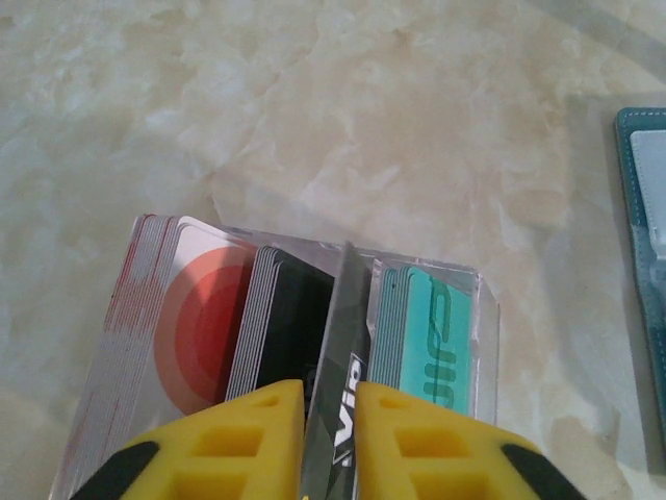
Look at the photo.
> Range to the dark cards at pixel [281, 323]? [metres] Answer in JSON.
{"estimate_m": 0.119}
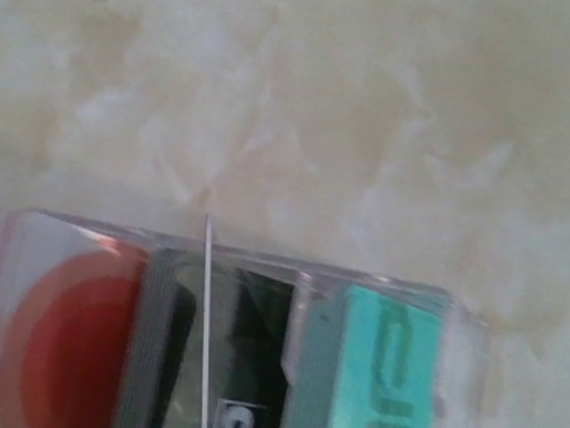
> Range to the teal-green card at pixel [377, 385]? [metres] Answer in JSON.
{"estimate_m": 0.137}
